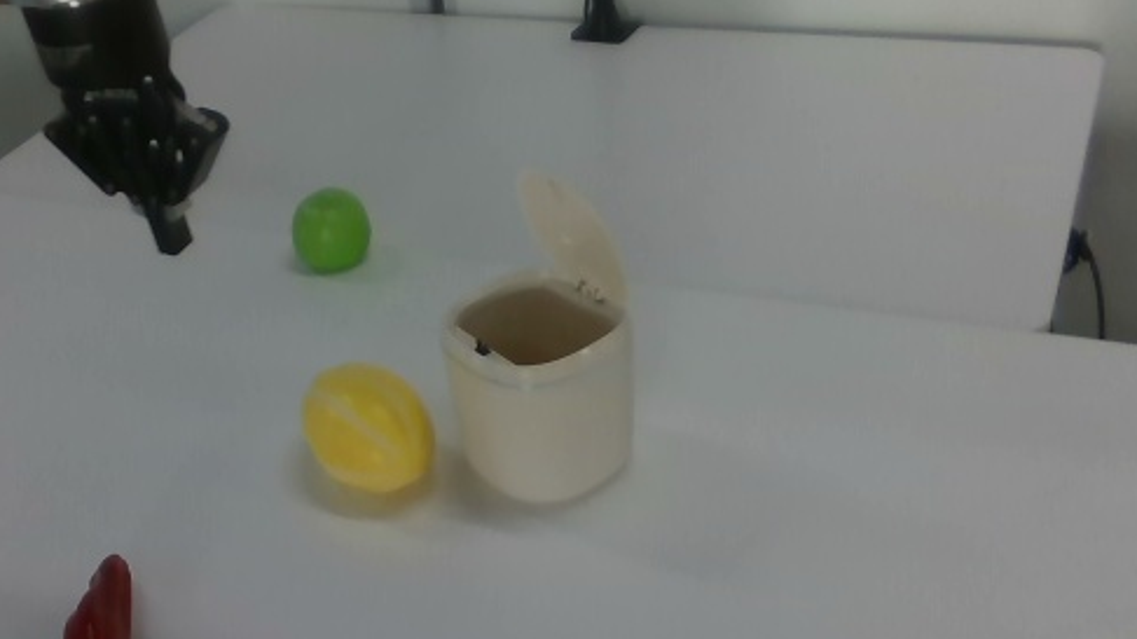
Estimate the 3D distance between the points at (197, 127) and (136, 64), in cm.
5.0
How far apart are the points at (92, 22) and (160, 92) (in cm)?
5.8
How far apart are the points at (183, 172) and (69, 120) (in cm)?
8.9
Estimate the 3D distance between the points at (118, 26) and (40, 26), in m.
0.043
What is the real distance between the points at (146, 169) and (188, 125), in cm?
4.2
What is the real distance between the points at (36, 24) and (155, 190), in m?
0.124
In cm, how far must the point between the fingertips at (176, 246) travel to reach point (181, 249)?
0.7
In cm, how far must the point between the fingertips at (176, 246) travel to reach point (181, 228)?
2.2
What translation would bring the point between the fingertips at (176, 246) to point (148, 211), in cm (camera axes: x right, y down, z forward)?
-1.3, -2.0, -2.5
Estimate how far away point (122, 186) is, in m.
0.877
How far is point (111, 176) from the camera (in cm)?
88.2
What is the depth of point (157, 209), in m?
0.877
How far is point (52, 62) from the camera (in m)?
0.806
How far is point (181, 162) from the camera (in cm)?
84.1
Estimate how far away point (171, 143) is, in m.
0.869
